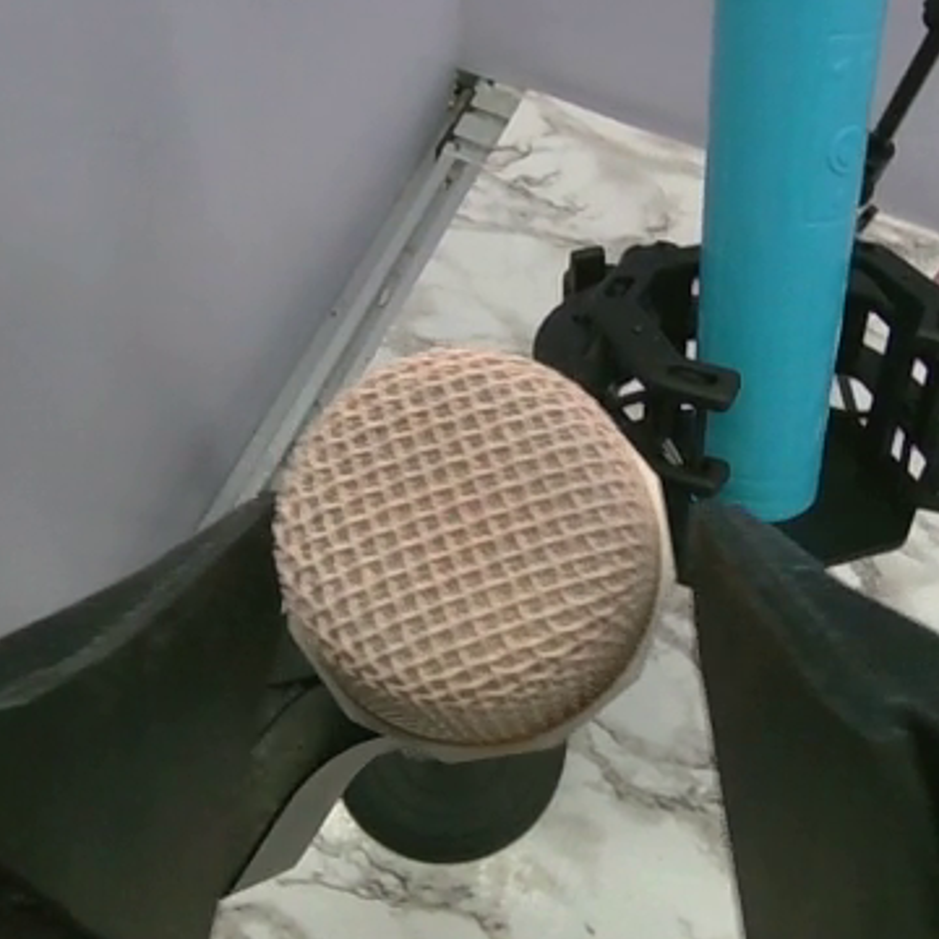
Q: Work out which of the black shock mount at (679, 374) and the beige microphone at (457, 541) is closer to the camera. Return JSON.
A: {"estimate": "beige microphone"}
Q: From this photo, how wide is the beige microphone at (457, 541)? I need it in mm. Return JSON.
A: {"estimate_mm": 49}
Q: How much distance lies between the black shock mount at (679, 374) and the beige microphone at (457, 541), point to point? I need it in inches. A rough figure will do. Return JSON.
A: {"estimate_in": 4}
